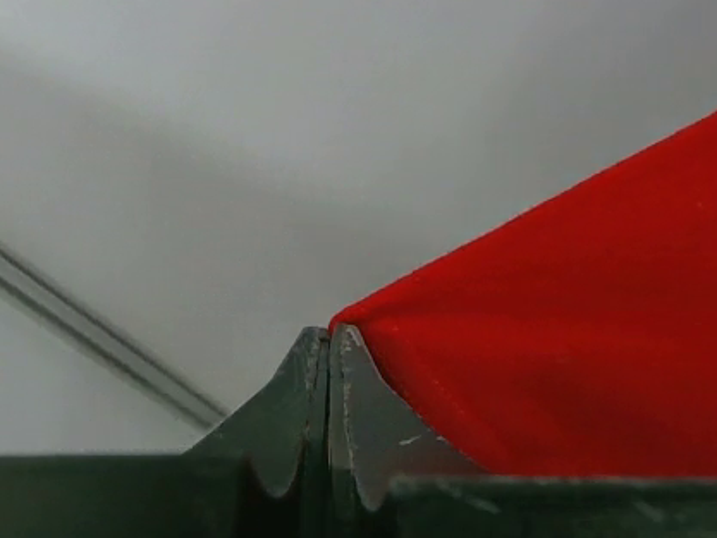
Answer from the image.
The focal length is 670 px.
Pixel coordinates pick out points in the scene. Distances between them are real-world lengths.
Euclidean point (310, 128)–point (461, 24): 6.1 in
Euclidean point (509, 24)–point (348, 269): 11.2 in
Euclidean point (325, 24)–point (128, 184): 8.6 in
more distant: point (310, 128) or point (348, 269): Point (348, 269)
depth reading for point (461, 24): 22.3 in
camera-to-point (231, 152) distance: 23.0 in
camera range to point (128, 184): 22.8 in
